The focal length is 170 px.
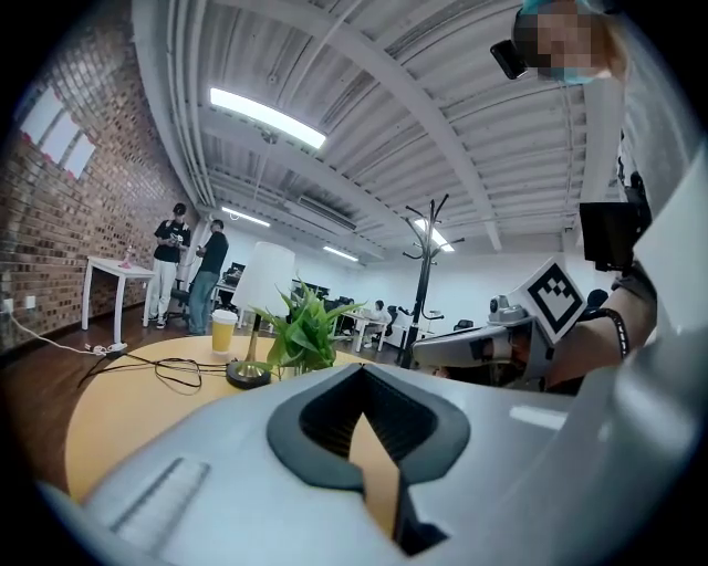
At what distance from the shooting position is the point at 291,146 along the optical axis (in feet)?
6.391

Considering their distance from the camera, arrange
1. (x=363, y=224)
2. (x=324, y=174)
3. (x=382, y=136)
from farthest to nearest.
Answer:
(x=363, y=224)
(x=324, y=174)
(x=382, y=136)

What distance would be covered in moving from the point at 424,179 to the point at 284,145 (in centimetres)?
210.0

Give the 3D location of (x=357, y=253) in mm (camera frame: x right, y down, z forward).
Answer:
(-21, -877, 5404)

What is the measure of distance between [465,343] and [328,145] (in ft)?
8.836

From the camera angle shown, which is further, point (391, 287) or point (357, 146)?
point (391, 287)

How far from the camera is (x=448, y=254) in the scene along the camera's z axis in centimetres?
390.5

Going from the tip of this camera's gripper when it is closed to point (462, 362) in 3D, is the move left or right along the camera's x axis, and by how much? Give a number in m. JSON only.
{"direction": "right", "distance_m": 0.100}

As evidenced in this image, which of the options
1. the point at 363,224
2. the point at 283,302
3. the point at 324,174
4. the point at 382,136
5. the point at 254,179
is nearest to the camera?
the point at 283,302

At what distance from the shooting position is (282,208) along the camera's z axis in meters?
3.417

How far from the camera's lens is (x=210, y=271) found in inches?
75.92

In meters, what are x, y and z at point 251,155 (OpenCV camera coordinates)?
(-1.816, -2.136, 2.175)

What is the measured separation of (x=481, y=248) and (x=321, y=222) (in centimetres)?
372.9

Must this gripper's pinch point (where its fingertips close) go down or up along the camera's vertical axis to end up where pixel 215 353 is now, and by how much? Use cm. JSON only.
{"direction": "down", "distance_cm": 19.5}

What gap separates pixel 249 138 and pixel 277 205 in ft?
5.795

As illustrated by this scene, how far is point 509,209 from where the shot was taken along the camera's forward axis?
2119mm

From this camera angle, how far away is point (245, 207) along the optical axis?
13.971 feet

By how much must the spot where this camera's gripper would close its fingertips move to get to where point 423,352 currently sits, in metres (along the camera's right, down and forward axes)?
(0.068, 0.031, 0.071)

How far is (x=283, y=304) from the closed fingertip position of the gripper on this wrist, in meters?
0.363

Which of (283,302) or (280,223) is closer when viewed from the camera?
(283,302)

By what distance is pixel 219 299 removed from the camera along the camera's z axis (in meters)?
3.548

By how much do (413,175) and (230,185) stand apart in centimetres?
350.2

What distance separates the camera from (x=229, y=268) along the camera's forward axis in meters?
4.060

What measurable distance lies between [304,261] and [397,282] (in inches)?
116.76

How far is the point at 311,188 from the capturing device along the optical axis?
2.994 meters

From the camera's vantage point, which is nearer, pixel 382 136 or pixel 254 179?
pixel 382 136

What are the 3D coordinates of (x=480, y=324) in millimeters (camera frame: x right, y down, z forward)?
(2568, 927, 3028)
